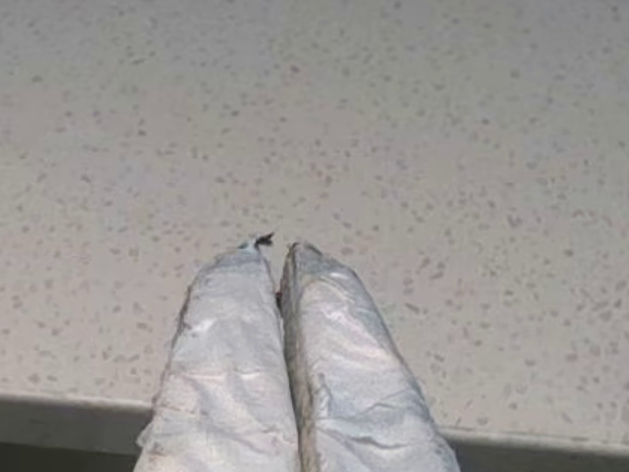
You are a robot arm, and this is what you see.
Q1. Okay, how far behind the spot at 488,340 does the spot at 502,92 sit?
A1. 3 inches

Q2. Is the spot at 409,41 more remote from the camera than the spot at 601,309? Return a boolean.
A2. true

Q3. Camera-to-spot at 134,122 range?
A3. 16 inches

Q4. From the camera, how far is the spot at 33,454?
A4. 16 inches

Q5. How far is the spot at 155,24 from me, looking through this camera?
A5. 17 inches

Q6. Now find how far the spot at 134,122 is from the spot at 409,41.
A6. 5 inches

Q7. Please give distance of the spot at 488,340 from the spot at 155,24.
A7. 8 inches

